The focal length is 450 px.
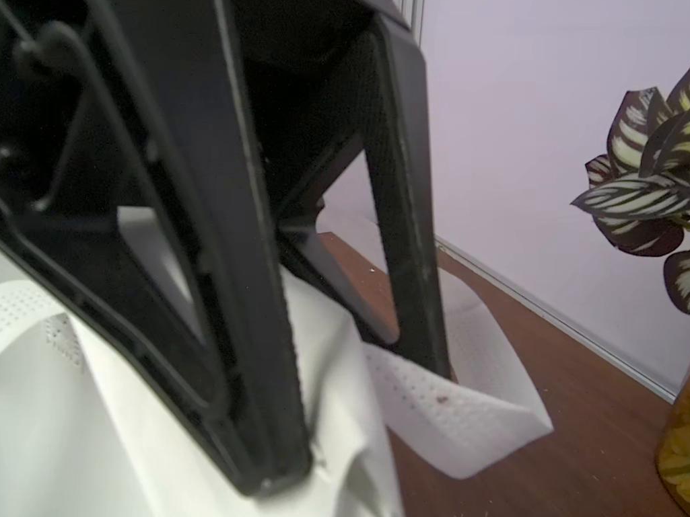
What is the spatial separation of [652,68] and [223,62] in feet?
1.676

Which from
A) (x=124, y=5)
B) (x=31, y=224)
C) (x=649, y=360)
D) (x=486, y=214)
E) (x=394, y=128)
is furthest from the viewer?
(x=486, y=214)

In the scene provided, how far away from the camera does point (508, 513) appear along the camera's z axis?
1.076ft

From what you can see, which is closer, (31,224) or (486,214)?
(31,224)

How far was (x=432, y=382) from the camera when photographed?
0.315 feet

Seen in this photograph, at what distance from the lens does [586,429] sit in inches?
16.22

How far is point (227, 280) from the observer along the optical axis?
6.3cm

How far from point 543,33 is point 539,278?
0.878 ft

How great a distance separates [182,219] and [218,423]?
0.098ft

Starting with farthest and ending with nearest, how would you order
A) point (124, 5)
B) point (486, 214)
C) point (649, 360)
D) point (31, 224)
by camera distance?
point (486, 214)
point (649, 360)
point (31, 224)
point (124, 5)

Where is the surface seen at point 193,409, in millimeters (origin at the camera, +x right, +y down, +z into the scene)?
(-25, 23, 70)

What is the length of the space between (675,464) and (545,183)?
334 mm

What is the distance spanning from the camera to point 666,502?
33.9cm

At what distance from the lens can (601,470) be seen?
0.368 m

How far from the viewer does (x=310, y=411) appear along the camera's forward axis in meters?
0.073

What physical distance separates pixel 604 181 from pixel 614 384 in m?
0.278

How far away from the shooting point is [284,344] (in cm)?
6.6

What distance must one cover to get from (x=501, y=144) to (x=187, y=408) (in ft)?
2.082

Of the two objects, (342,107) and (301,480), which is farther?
(342,107)

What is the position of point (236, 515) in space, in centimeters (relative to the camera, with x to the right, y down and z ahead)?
(-1.8, 3.9, 6.9)

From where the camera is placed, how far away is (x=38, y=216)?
0.084 m

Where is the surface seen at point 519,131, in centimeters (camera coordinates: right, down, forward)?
(21.8, -14.5, 60.8)

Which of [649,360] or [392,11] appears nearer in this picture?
[392,11]
